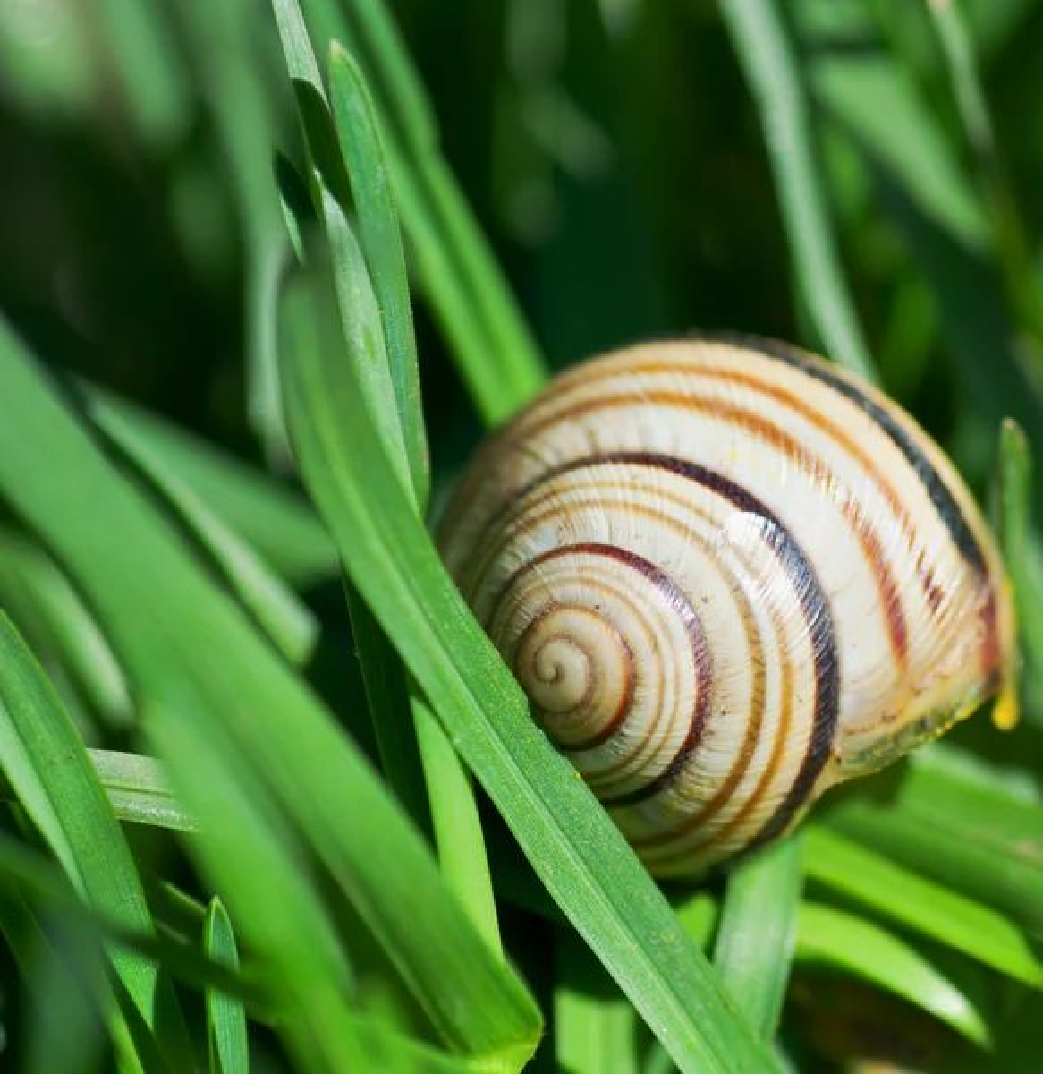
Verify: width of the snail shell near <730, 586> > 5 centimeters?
Nope.
